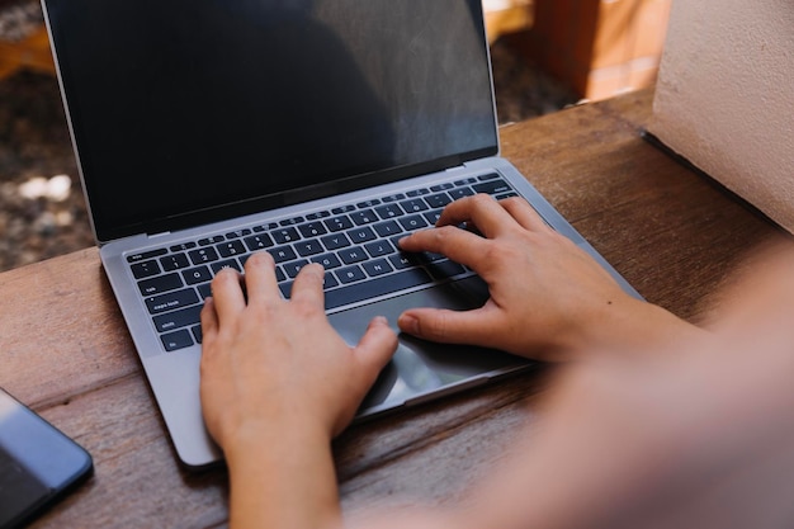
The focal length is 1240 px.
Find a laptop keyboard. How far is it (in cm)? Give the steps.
Pixel: (310, 241)
Opposite edges: (142, 294), (511, 195)
Span in pixels = √((511 − 142)² + (294 − 195)²) = 382 px
Physical span ≈ 25.5 cm
Depth = focal length × physical span / span in pixels = 1240 × 25.5 / 382 = 82.8 cm
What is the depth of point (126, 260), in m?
0.825
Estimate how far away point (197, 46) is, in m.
0.829
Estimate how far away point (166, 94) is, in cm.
82.7
